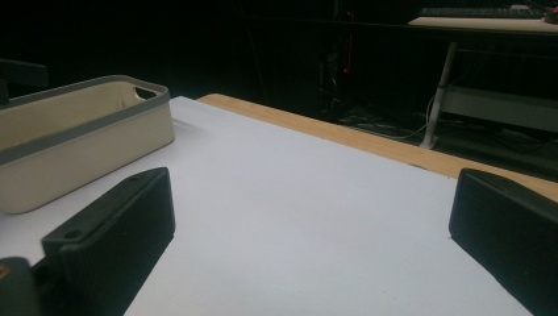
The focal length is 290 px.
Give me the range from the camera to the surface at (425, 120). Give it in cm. 191.2 centimeters
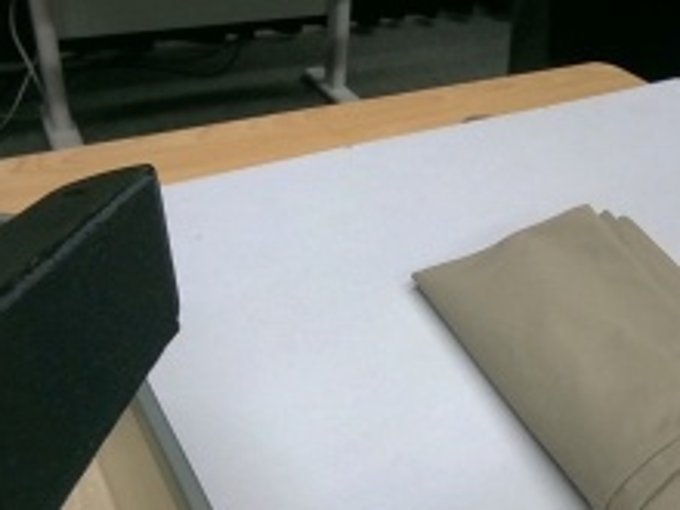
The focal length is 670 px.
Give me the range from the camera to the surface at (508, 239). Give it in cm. 36.6 centimeters
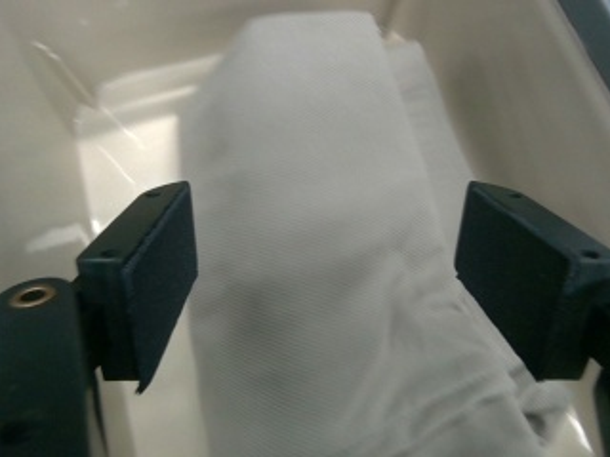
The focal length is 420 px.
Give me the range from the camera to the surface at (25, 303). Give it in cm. 6.6 centimeters
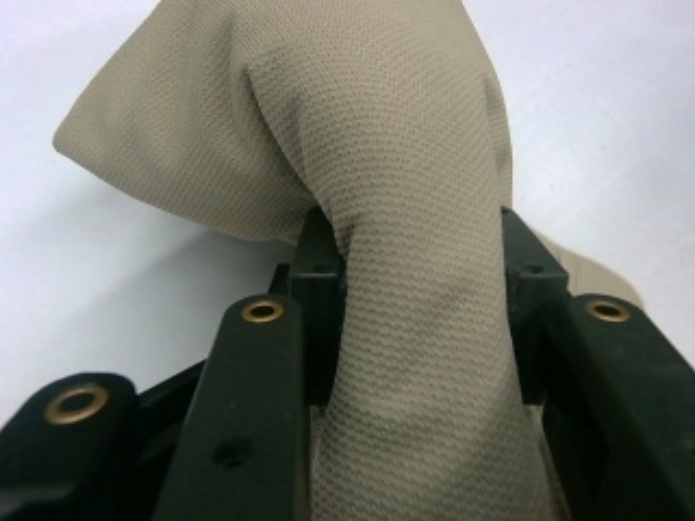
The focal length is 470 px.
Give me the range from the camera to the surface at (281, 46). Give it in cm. 8.7 centimeters
